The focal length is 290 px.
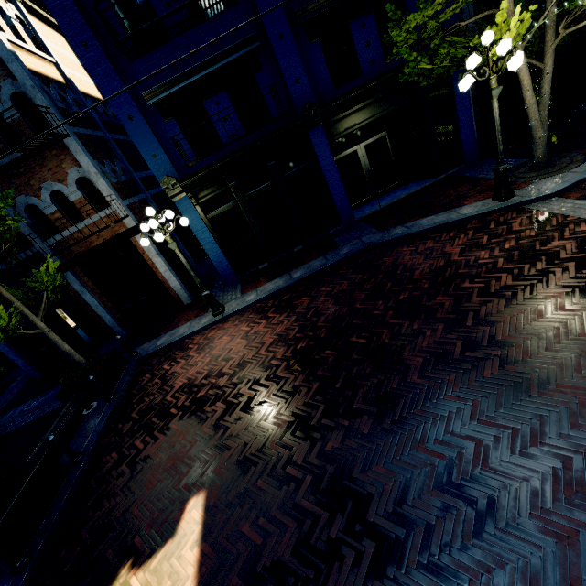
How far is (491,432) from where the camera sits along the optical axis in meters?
3.54

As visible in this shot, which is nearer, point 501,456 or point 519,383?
point 501,456

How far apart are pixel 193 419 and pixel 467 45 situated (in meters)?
11.2

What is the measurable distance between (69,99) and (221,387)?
11.3 meters

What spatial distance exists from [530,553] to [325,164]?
10.1 m

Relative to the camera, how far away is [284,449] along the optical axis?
457 centimetres

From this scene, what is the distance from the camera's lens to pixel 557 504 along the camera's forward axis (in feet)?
9.22

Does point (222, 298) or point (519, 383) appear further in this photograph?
point (222, 298)

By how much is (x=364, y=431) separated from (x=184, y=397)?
440cm

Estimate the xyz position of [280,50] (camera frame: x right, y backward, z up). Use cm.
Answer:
(-36, -862, 713)

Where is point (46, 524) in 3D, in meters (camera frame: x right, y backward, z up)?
(-4.38, -5.20, -4.10)

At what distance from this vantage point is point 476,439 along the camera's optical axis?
3.55 metres

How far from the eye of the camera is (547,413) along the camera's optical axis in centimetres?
346

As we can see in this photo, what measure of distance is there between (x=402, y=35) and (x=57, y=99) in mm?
10322

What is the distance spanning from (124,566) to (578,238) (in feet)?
30.6

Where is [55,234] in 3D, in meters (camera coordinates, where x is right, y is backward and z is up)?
(-8.28, -10.21, 2.03)

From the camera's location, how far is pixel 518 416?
3561 millimetres

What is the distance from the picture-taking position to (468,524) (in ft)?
9.71

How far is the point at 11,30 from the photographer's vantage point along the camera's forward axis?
9.07 metres

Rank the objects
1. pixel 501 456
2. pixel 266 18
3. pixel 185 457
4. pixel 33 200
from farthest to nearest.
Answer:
1. pixel 33 200
2. pixel 266 18
3. pixel 185 457
4. pixel 501 456

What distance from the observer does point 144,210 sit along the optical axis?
11.9 m

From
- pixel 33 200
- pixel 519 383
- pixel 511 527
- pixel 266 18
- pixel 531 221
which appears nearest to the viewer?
pixel 511 527
